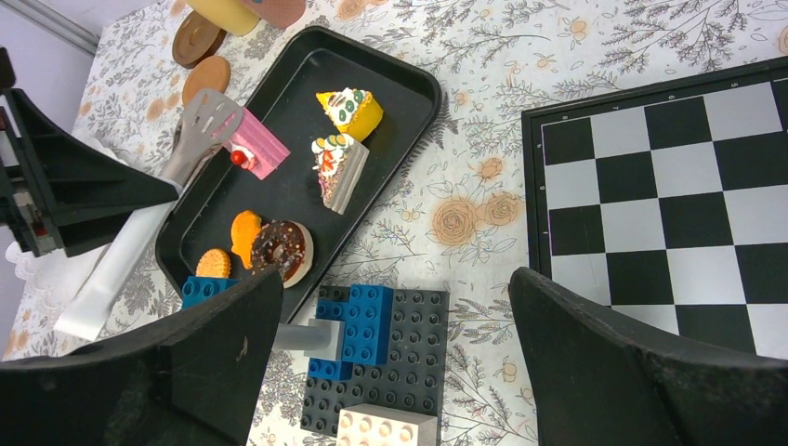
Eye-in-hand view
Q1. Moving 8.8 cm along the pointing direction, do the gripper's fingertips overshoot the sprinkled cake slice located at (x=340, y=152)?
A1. no

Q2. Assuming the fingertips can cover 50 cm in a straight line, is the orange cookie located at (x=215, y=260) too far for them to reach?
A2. no

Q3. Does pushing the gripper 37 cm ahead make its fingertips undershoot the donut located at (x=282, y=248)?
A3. no

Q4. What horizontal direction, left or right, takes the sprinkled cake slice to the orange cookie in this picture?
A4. left

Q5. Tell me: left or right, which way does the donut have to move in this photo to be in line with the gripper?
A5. right

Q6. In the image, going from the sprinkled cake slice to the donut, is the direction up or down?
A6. down

